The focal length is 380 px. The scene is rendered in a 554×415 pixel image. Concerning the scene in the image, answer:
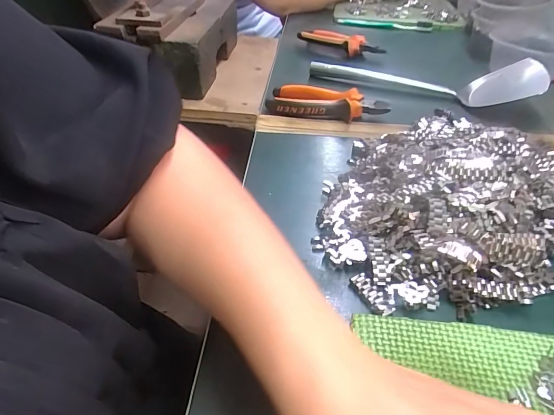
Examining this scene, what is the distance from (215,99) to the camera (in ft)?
1.754

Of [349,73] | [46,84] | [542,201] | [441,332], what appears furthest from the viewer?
[349,73]

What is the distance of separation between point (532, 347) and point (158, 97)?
291mm

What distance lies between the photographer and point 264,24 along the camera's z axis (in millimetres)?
1107

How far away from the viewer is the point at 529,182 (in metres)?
0.337

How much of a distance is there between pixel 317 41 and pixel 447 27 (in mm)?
325

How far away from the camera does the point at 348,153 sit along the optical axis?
0.419 metres

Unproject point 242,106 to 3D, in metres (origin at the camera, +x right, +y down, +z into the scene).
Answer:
(-0.048, -0.141, 0.525)

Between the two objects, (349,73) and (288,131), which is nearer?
(288,131)

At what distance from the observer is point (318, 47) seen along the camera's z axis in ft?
2.215

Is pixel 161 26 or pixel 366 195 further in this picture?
pixel 161 26

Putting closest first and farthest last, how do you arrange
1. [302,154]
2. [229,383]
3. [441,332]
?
1. [229,383]
2. [441,332]
3. [302,154]

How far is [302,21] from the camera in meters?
0.847

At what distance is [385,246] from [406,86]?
0.335 metres

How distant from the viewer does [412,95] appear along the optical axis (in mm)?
545

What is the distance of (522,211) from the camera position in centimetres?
31.6

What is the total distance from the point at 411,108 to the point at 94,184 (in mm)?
486

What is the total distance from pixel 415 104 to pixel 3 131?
51.8cm

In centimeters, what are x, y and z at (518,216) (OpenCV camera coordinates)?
(20.1, 0.7, 31.2)

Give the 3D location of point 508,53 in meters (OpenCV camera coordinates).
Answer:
(0.346, -0.229, 0.562)

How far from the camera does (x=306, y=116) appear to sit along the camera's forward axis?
473mm

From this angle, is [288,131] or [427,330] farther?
[288,131]

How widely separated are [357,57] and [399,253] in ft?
1.520
